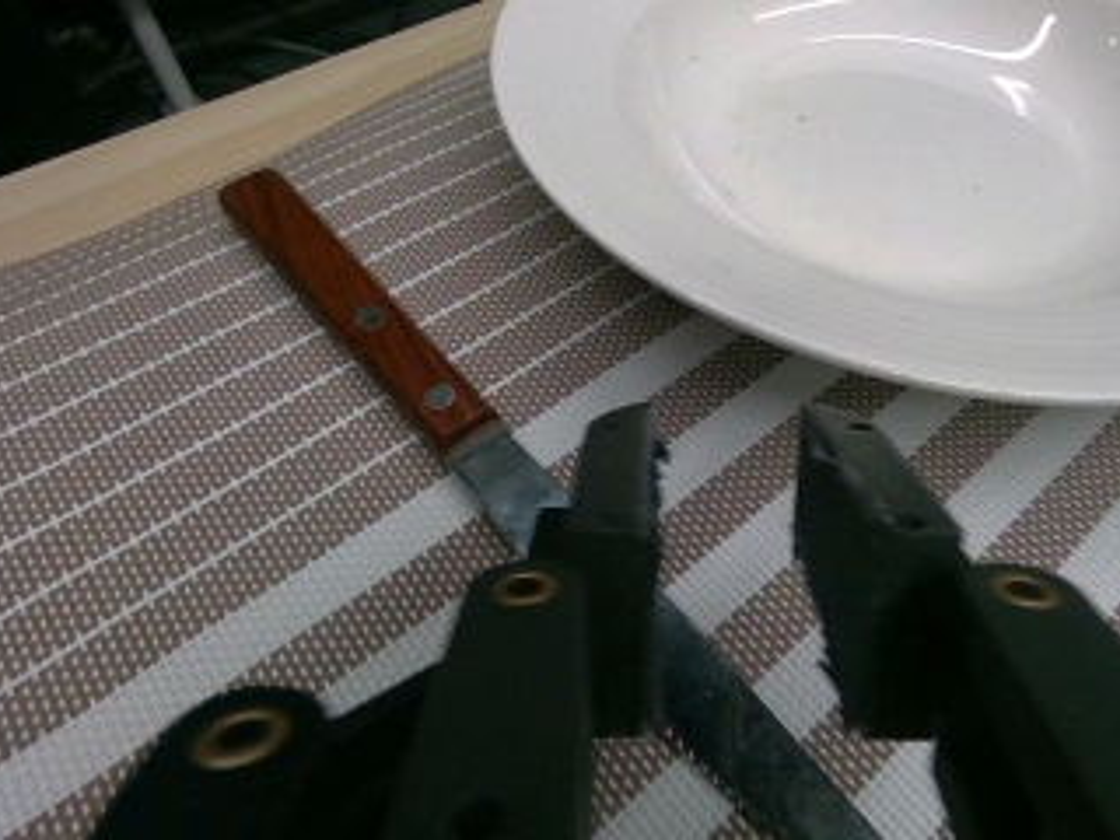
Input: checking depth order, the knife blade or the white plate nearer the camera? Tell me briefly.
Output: The knife blade, I think.
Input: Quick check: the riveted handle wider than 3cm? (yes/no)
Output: No.
